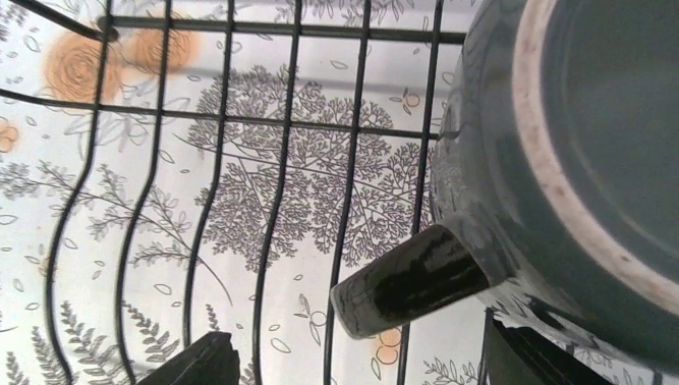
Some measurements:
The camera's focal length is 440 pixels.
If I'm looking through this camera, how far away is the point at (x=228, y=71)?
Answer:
7.8 inches
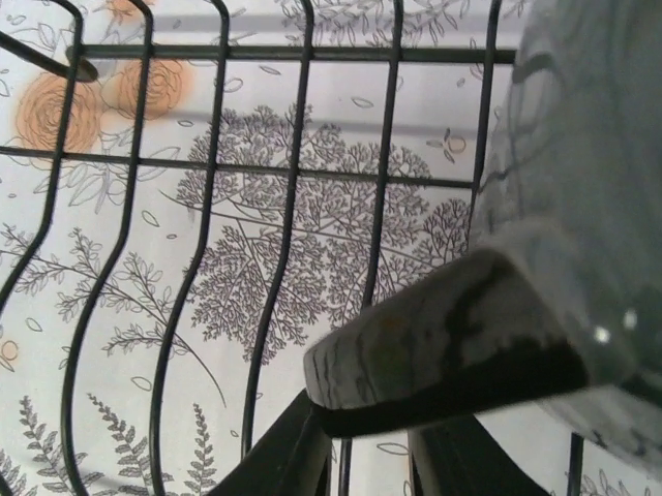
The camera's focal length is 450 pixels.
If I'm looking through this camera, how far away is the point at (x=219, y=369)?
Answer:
6.2 inches
